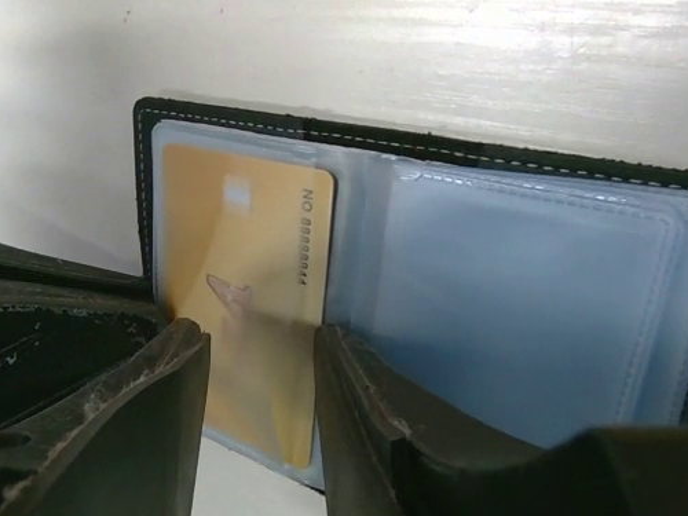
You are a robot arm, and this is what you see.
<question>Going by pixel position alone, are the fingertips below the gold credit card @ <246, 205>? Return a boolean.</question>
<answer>true</answer>
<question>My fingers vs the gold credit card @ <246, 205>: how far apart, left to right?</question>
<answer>0.4 centimetres left</answer>
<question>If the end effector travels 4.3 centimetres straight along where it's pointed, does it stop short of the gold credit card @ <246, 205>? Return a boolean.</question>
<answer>false</answer>
